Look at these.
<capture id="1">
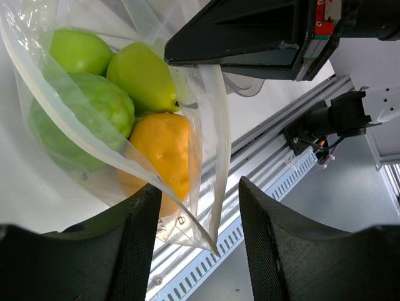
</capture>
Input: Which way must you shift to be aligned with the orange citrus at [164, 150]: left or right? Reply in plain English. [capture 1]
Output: From what I can see, left.
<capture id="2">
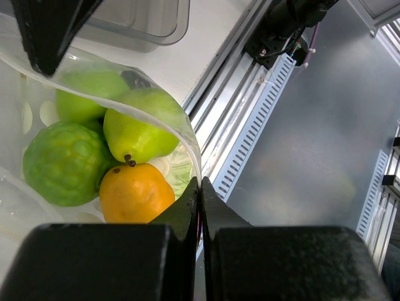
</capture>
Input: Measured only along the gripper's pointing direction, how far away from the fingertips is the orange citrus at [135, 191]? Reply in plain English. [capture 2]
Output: Close to 0.015 m.
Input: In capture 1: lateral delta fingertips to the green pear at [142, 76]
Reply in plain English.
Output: 0.045 m to the left to line up with the green pear at [142, 76].
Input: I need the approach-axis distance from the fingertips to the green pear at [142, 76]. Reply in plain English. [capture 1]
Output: About 0.087 m, forward only.
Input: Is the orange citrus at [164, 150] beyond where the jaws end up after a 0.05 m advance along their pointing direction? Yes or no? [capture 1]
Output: No
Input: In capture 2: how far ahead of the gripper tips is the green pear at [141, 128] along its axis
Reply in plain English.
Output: Approximately 0.060 m.
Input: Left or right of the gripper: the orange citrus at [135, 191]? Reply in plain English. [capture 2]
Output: Left, judging by the image.
